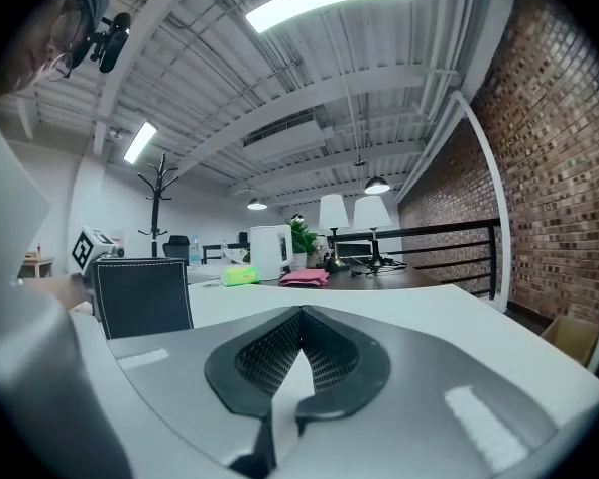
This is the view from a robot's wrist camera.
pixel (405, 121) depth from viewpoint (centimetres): 206.1
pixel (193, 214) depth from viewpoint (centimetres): 338.9
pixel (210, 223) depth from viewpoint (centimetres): 381.6
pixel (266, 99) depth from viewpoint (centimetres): 174.8
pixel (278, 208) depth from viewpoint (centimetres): 622.5
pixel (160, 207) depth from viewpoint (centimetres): 268.1
